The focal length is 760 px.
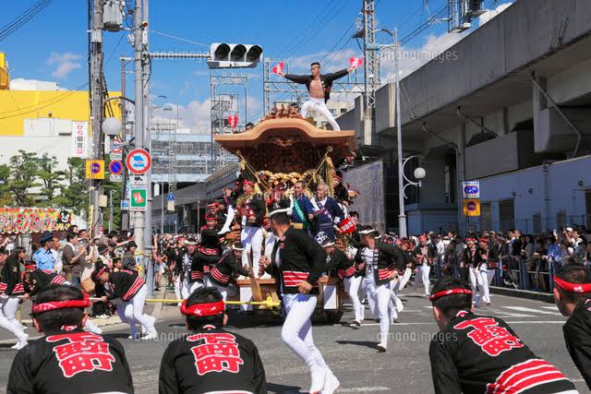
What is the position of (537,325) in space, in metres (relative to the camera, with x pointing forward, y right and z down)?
(13.54, 4.32, 2.29)

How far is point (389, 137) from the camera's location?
40938mm

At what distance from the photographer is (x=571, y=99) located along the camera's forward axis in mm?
24875

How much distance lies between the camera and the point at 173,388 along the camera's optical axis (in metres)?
4.13

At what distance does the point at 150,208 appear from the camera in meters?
19.6

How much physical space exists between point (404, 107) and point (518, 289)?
15.5 metres

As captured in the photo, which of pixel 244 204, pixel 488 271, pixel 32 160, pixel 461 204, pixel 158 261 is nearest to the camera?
pixel 244 204

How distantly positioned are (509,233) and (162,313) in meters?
11.7

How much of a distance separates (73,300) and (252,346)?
1020 mm

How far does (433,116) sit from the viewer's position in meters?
34.8

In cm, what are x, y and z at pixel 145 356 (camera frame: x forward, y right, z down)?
(1076, -213, 226)

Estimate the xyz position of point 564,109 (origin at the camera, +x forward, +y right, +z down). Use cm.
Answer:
(2603, 923, -301)

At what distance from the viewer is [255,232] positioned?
45.2ft

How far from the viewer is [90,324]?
11789 millimetres

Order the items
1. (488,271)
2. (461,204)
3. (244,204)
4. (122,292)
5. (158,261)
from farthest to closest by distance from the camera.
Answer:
1. (461,204)
2. (158,261)
3. (488,271)
4. (244,204)
5. (122,292)

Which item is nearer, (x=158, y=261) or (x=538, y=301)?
(x=538, y=301)

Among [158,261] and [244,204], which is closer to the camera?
[244,204]

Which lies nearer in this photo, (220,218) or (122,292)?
(122,292)

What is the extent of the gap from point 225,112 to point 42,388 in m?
74.9

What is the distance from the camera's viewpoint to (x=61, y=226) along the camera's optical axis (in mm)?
34469

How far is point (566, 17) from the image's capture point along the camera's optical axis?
21.7 meters

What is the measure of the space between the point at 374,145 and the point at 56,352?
37756mm

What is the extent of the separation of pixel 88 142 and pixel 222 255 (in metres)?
34.4
